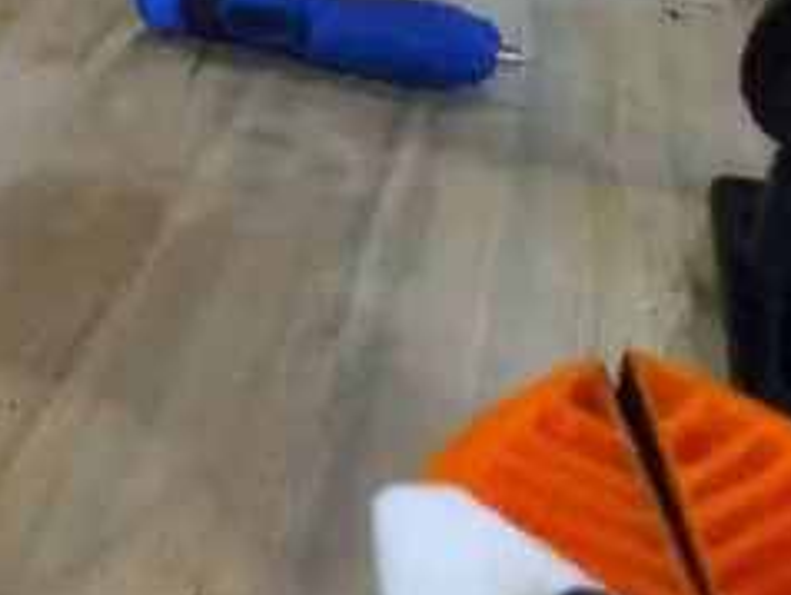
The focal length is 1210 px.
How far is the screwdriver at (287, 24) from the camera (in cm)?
70.5
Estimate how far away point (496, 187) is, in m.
0.58
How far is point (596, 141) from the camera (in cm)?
63.7
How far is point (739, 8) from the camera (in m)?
0.82
